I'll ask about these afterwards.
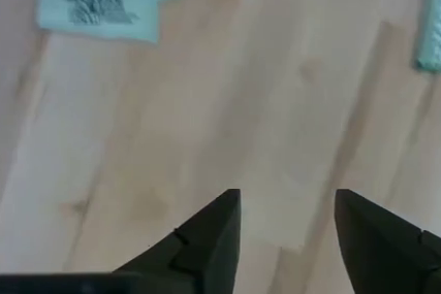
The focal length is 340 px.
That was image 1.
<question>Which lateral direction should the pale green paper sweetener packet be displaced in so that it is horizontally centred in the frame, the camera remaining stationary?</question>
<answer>right</answer>
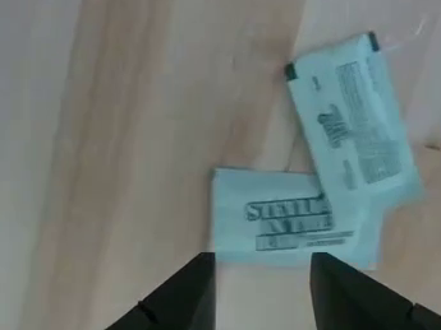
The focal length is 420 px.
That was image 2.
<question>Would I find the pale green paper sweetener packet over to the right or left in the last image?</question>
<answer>right</answer>
